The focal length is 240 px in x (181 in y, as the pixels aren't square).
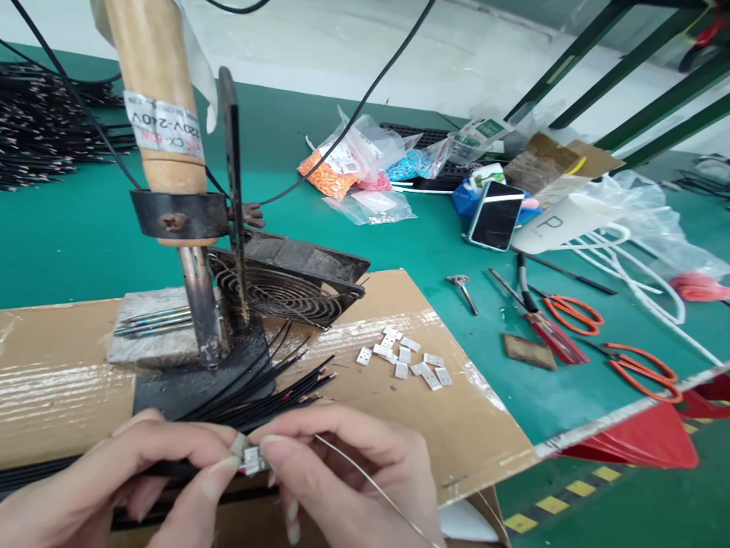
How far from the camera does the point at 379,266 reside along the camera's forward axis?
14.21 inches

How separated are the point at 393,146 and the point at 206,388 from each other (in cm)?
51.5

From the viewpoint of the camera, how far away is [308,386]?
20.1cm

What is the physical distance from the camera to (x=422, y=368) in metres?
0.267

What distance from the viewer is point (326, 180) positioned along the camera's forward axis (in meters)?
0.415

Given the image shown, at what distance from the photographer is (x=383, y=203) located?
47.1 centimetres

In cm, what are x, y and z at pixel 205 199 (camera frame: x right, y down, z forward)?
(-5.8, -3.6, 7.8)

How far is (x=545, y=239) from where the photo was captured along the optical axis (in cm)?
47.6

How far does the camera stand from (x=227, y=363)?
201 mm

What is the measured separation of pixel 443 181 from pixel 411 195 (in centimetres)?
8.3

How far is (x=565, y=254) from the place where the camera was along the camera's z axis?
22.51 inches

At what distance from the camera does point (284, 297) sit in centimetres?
19.6

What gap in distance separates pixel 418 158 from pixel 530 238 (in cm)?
28.7

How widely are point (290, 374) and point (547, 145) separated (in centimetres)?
70.7

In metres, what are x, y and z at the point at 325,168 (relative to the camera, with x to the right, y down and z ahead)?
(-0.069, -0.236, 0.404)

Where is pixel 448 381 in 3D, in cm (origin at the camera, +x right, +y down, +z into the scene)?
(8.1, 14.4, 26.6)
